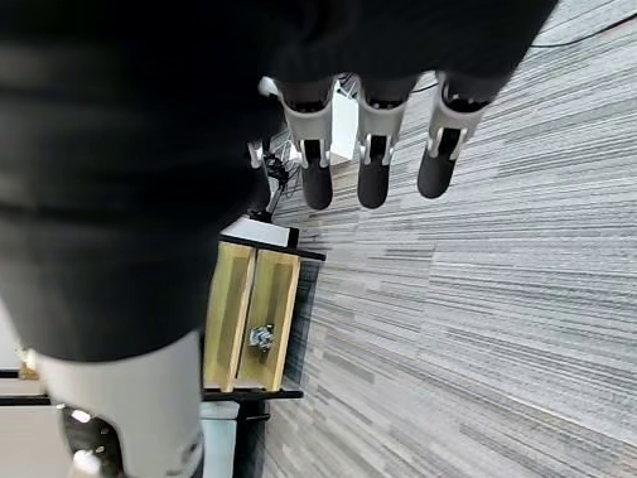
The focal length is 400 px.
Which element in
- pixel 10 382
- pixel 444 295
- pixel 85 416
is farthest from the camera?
pixel 10 382

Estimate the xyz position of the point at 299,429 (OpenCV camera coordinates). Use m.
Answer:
(-0.058, 0.599, 1.180)

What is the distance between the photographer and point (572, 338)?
1.969 feet

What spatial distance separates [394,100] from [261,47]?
9.0 cm

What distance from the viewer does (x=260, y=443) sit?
4.511 feet

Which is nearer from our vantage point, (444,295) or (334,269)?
(444,295)

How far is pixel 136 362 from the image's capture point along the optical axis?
2.34 inches

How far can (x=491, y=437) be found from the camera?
665mm

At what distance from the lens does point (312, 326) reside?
1248 mm

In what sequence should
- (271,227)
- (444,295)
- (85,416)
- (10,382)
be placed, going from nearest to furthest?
(85,416) → (444,295) → (10,382) → (271,227)

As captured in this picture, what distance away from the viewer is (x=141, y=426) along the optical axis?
0.210 ft

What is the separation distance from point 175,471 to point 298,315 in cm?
128.6

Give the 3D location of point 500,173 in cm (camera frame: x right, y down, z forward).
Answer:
(34.4, -12.1, 78.5)

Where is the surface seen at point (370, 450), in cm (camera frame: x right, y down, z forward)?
(12.6, 51.0, 90.6)

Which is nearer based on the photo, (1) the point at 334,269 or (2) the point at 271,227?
(1) the point at 334,269

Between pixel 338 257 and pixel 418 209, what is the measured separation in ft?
1.07

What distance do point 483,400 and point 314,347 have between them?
602mm

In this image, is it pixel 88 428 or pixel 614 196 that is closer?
pixel 88 428

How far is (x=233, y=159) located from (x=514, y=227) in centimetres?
76.5

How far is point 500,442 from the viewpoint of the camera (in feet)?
2.13

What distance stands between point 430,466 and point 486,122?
698 millimetres

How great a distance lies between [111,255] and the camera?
0.05 meters

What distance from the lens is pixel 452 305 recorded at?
81.0 centimetres
